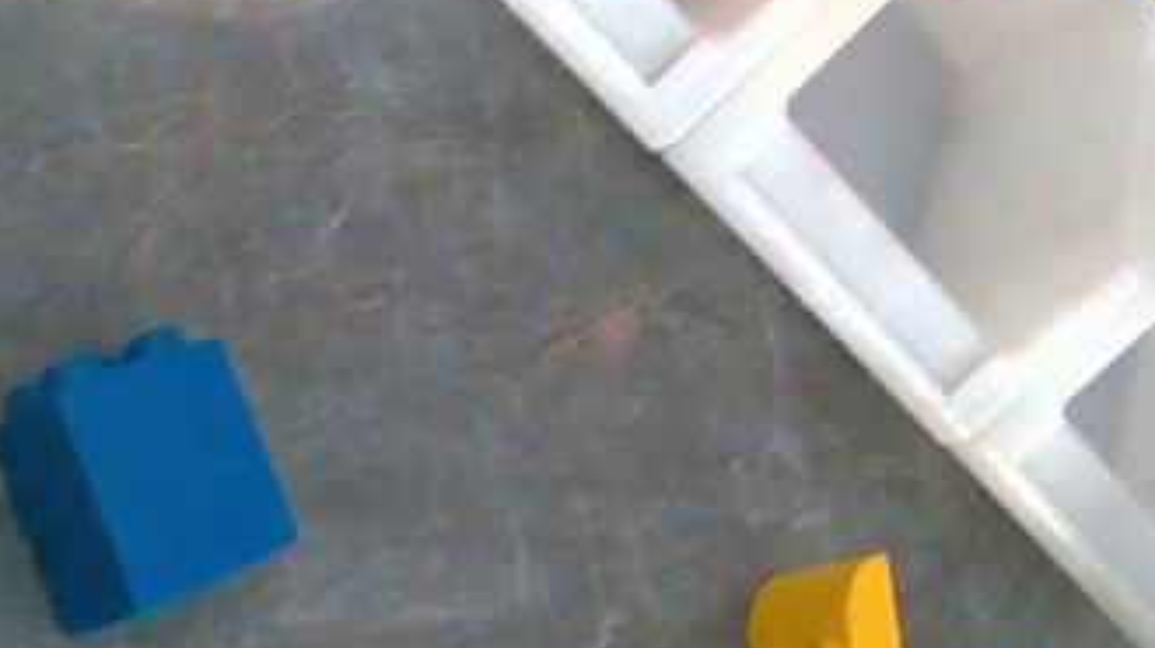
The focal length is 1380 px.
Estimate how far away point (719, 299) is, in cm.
37.6
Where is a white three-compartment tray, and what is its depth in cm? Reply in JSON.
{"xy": [1076, 253], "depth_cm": 38.1}
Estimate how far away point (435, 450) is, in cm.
29.9
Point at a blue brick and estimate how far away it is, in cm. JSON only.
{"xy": [141, 474], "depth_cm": 22.1}
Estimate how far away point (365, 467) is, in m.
0.286
